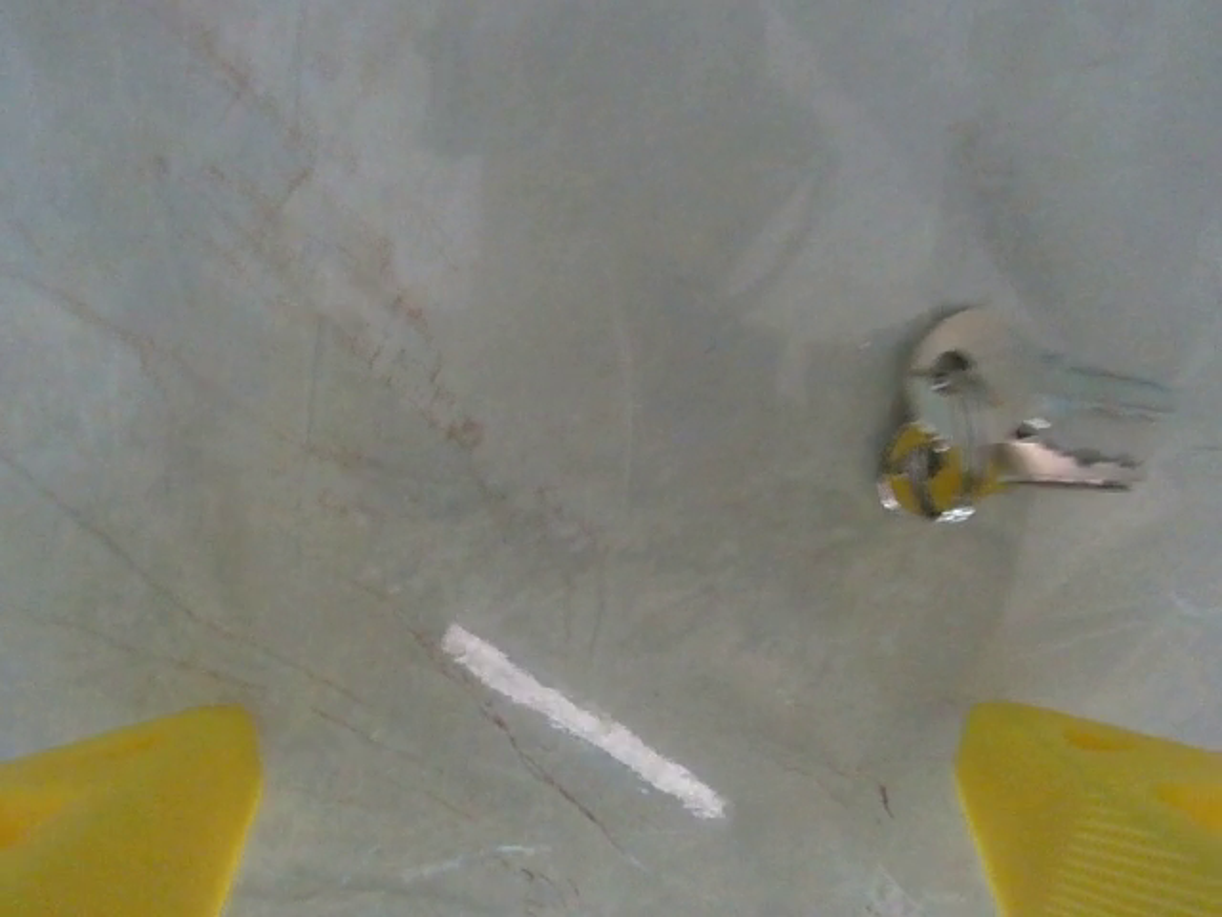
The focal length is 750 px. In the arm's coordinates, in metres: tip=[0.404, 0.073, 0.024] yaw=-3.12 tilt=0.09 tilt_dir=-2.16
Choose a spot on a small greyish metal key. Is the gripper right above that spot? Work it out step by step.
Small greyish metal key: pixel (986, 396)
Where the gripper would land: (603, 713)
Offset right in the picture: about 0.041 m
Offset up in the picture: about 0.043 m
Picture right, in the arm's axes = (cos(yaw), sin(yaw)) = (cos(-3.12), sin(-3.12)) = (-1.000, -0.022)
Picture up, in the arm's axes = (-sin(yaw), cos(yaw)) = (0.022, -1.000)
Move = offset right * picture right + offset up * picture up = 0.041 * (-1.000, -0.022) + 0.043 * (0.022, -1.000) = (-0.040, -0.044) m
Goal = tip + move = (0.404, 0.073) + (-0.040, -0.044) = (0.364, 0.029) m
Distance to move = sqrt((-0.040)^2 + (-0.044)^2) = 0.059 m
Lined up (within 0.02 m)? 0.059 >= 0.02, so no
